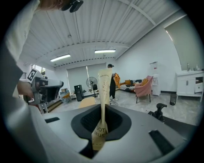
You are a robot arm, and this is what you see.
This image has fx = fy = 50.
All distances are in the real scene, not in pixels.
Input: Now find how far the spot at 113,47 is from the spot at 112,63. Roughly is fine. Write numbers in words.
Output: One hundred seventy-two centimetres
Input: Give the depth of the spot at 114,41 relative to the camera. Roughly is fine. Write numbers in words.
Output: Two hundred seventeen centimetres
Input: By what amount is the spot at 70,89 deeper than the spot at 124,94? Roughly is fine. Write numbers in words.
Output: Ninety-six centimetres
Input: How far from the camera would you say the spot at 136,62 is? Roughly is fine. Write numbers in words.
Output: Two hundred forty-seven centimetres
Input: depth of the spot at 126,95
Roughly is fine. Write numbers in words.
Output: Two hundred forty-seven centimetres
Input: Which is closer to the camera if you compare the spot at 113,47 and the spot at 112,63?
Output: The spot at 113,47
